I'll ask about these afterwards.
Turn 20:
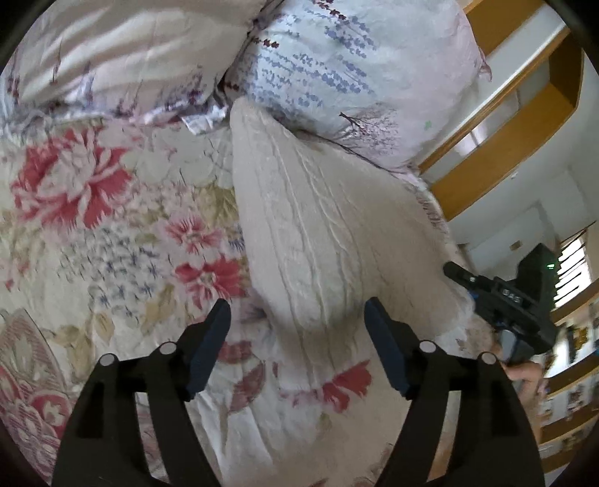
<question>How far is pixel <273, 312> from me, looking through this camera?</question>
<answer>12.4 cm</answer>
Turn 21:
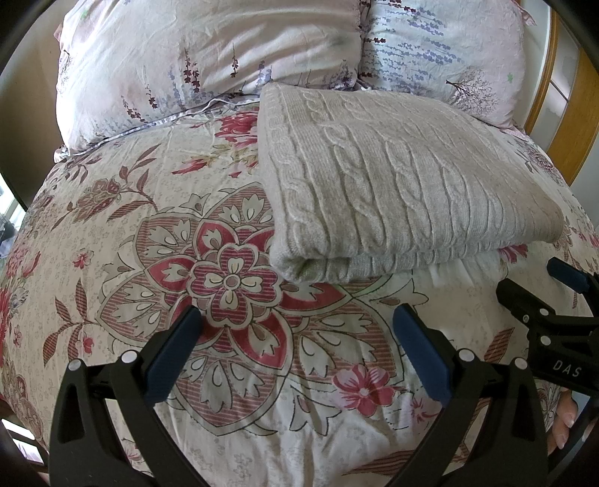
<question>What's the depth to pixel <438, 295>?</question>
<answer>11.5 cm</answer>
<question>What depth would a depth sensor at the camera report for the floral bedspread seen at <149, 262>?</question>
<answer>13.0 cm</answer>
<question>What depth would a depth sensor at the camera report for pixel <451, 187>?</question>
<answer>9.7 cm</answer>
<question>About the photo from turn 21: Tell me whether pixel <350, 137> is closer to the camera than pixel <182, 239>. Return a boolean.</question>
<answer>True</answer>
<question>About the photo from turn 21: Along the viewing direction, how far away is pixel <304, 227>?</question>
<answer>9.3 cm</answer>
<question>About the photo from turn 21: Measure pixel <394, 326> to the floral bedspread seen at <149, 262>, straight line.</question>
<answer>15.2 cm</answer>
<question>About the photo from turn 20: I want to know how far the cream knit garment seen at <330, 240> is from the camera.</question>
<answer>13.3 cm</answer>
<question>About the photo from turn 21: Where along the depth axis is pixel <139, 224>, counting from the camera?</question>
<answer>14.9 cm</answer>
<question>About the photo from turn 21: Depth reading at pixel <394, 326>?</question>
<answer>10.4 cm</answer>
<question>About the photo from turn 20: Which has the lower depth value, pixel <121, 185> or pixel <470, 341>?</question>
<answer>Pixel <121, 185></answer>
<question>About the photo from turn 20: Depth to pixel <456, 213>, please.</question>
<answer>135.3 cm</answer>
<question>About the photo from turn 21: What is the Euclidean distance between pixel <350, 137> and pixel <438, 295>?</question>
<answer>10.3 cm</answer>
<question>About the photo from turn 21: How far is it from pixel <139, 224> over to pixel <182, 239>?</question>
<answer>5.0 cm</answer>
